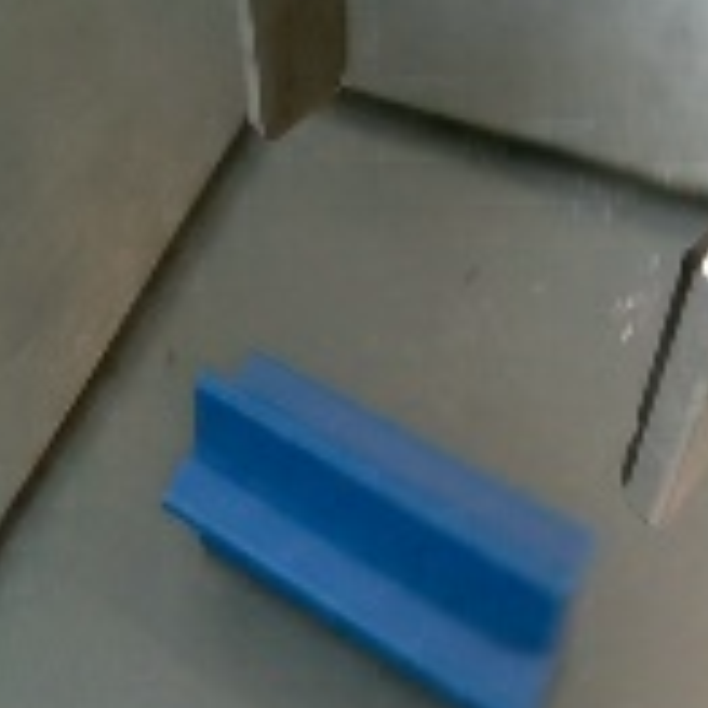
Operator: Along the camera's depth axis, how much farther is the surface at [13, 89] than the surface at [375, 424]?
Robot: 4.4 centimetres
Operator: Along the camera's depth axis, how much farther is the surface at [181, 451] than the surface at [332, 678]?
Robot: 4.1 centimetres
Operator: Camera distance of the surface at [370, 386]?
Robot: 26.5 centimetres
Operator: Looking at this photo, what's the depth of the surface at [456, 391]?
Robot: 26.1 centimetres
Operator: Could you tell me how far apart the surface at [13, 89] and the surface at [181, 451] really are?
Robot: 9.6 centimetres
